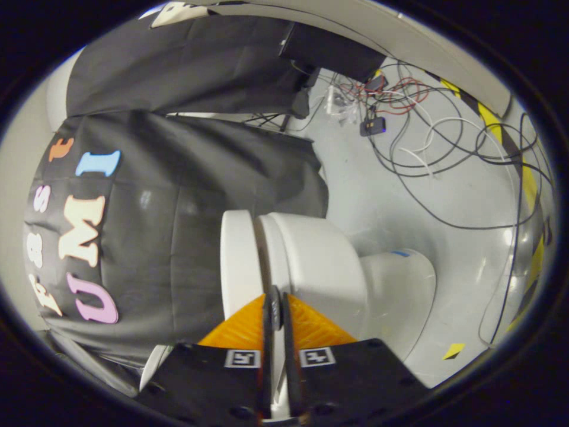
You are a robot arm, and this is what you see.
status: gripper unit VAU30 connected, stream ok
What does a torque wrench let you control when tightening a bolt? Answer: how much torque is applied
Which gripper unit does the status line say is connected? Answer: The connected gripper unit is VAU30.
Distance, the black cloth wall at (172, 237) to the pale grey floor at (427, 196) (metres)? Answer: approximately 0.909 m
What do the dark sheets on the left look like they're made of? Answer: They look like creased black fabric.
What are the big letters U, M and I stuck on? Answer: the black sheeting
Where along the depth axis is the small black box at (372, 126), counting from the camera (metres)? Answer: approximately 0.540 m
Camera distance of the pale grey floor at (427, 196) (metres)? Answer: approximately 0.367 m
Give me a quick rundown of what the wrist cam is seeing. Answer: A fisheye view of a white toilet standing on a pale grey floor, with the gripper's orange fingers in front of it. Black sheeting with colourful letters hangs on the left, and loose cables and small electronics lie on the floor at the upper right. Yellow and black striped tape runs along the right edge.
